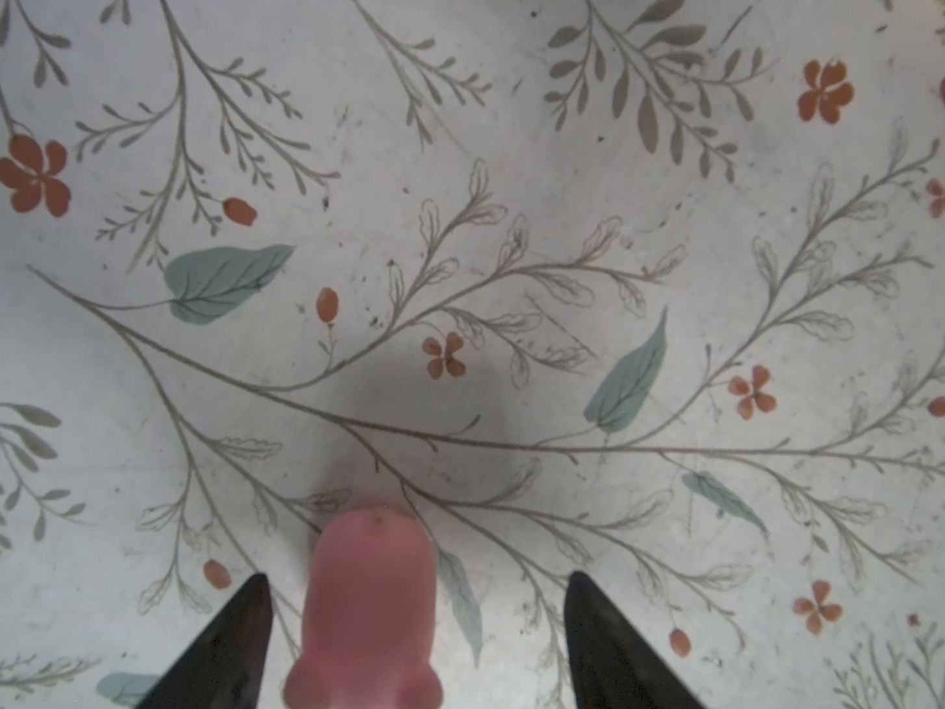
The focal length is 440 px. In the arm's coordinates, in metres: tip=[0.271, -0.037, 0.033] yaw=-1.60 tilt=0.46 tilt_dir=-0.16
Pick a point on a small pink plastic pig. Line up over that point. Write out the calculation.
Small pink plastic pig: at (361, 672)
Where the gripper would land: (412, 592)
Error right in the picture ~ -0.011 m
Error up in the picture ~ -0.014 m
Picture right, in the arm's axes = (cos(yaw), sin(yaw)) = (cos(-1.60), sin(-1.60)) = (-0.029, -1.000)
Picture up, in the arm's axes = (-sin(yaw), cos(yaw)) = (1.000, -0.029)
Move = error right * picture right + error up * picture up = -0.011 * (-0.029, -1.000) + (-0.014) * (1.000, -0.029) = (-0.014, 0.011) m
Target = tip + move = (0.271, -0.037) + (-0.014, 0.011) = (0.257, -0.026) m
Length of the move = sqrt((-0.014)**2 + 0.011**2) = 0.018 m
Lined up before the move (within 0.02 m)? 0.018 < 0.02, so yes
